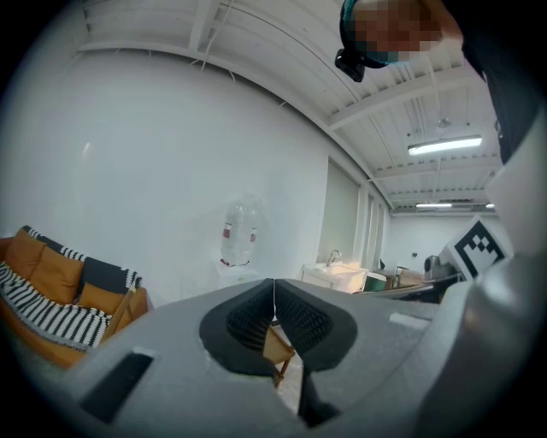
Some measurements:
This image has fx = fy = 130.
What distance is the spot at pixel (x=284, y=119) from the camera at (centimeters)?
~141.0 centimeters
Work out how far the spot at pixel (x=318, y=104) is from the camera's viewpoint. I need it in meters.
~1.471 meters
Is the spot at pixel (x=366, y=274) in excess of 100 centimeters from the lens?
Yes
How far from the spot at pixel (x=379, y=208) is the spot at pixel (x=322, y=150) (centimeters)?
~326.0 centimeters
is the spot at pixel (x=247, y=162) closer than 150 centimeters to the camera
Yes
